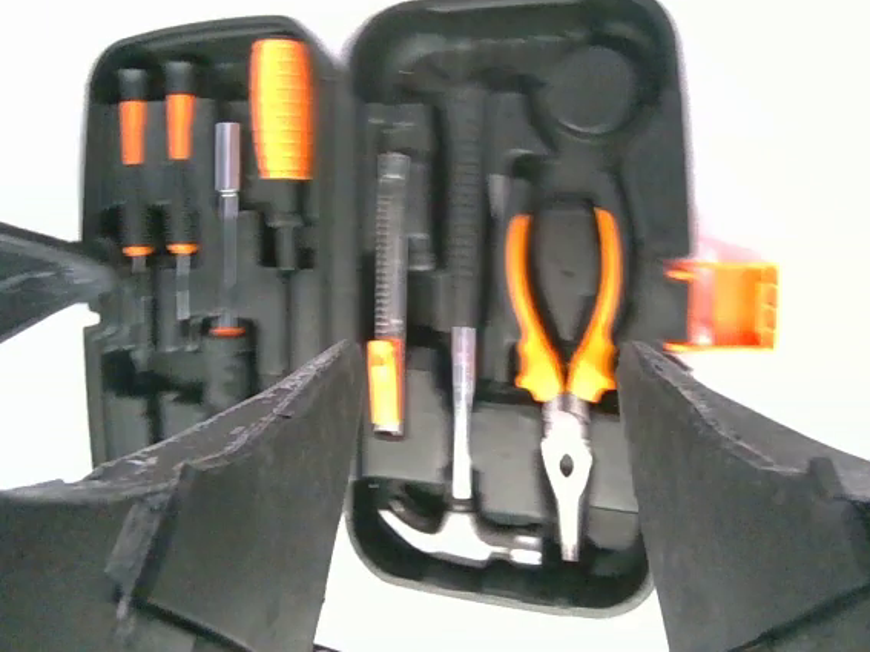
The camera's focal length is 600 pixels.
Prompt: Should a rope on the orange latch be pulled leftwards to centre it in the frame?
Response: yes

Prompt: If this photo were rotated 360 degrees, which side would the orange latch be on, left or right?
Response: right

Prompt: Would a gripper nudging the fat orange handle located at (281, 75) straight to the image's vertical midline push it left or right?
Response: right

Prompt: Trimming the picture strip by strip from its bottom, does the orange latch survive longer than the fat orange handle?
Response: no

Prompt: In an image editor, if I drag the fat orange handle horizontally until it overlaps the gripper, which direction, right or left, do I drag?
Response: right

